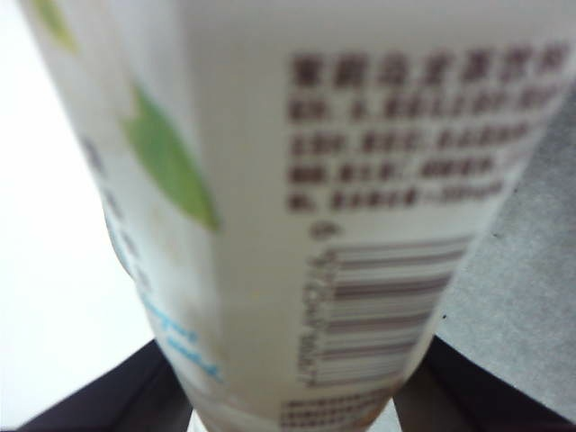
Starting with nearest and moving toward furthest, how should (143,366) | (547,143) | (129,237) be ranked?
(129,237), (143,366), (547,143)

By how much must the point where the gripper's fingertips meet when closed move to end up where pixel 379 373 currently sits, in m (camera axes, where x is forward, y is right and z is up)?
(-0.053, 0.014, 0.003)

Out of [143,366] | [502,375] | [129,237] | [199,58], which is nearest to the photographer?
[199,58]

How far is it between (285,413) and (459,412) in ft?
0.099

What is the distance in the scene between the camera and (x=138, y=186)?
0.162ft

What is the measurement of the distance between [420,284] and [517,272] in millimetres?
187

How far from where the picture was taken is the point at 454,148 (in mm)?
43

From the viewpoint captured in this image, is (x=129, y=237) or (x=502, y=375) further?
(x=502, y=375)

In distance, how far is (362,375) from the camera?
68 mm

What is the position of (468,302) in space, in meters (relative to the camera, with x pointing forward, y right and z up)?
(0.247, 0.105, -0.052)

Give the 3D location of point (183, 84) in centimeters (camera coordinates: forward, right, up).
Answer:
(3.9, -1.1, 1.3)

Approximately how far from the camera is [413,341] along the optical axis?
78 millimetres

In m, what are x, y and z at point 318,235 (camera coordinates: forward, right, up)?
(0.045, 0.003, -0.002)

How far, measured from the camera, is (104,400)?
0.074 metres

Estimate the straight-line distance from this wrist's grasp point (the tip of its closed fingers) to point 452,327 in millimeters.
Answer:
178

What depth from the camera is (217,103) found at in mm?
39

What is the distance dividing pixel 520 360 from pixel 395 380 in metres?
0.202

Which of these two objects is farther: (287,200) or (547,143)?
(547,143)

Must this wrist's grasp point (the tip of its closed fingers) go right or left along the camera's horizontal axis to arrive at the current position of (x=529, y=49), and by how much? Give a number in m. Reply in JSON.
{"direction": "right", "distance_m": 0.023}

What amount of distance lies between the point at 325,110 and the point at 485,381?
0.067 m

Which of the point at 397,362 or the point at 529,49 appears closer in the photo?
the point at 529,49

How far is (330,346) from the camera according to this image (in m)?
0.060

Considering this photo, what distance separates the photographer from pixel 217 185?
0.145ft

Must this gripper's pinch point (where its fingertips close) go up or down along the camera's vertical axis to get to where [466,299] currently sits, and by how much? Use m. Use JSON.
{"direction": "down", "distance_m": 0.020}

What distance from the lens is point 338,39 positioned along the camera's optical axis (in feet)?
0.119
